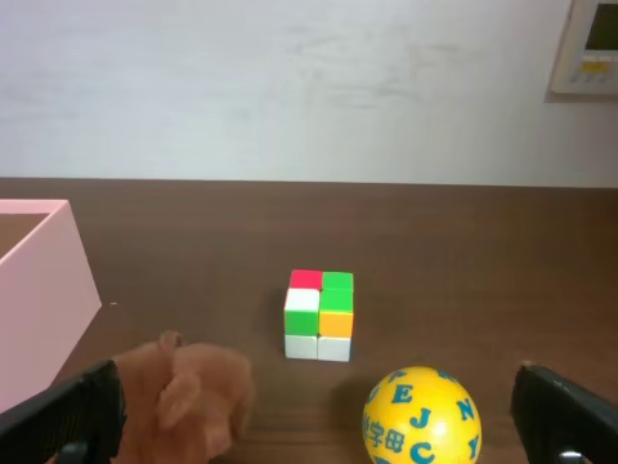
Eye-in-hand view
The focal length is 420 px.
Work out how far the yellow letter ball at x=422, y=415 is from the colour cube at x=319, y=313. (in inches) Digits only.
4.1
Work out how far the surface at x=479, y=145 is from the brown plush at x=193, y=400. (in inches) Digits only.
20.2
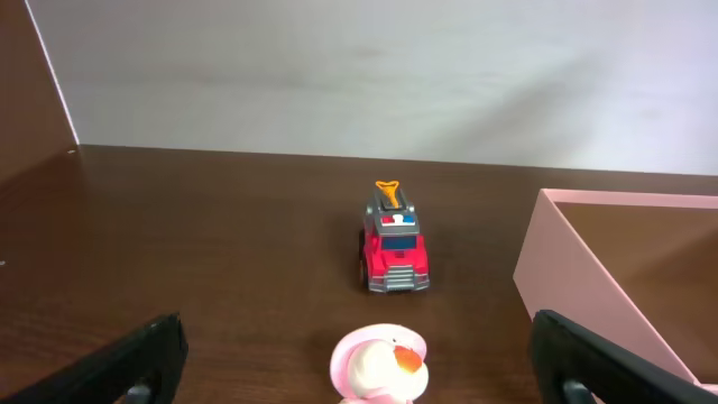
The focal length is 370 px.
Work out how far the truck at x=393, y=249 is from the surface at x=180, y=47. (in inches) Digits only.
19.0
Work out how far the surface at x=659, y=340 is from the container wall at x=583, y=282. (in inches) Digits only.
2.6
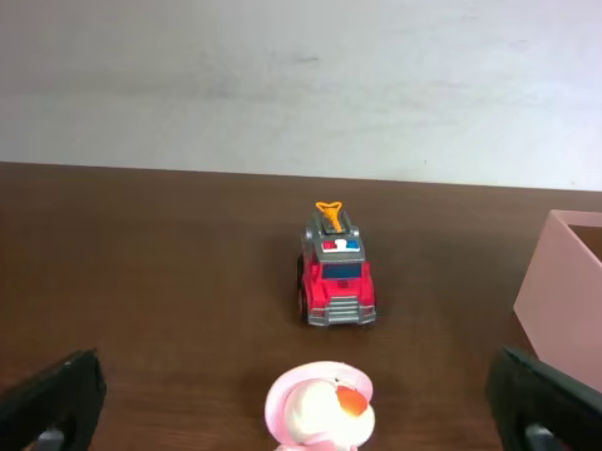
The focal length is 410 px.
Work out how far the duck at x=322, y=407 is from the surface at x=414, y=92. (in inches) Digits only.
18.1
Work out how far the white wall at x=297, y=75 is from the truck at x=334, y=271. (in inches) Digits only.
13.2
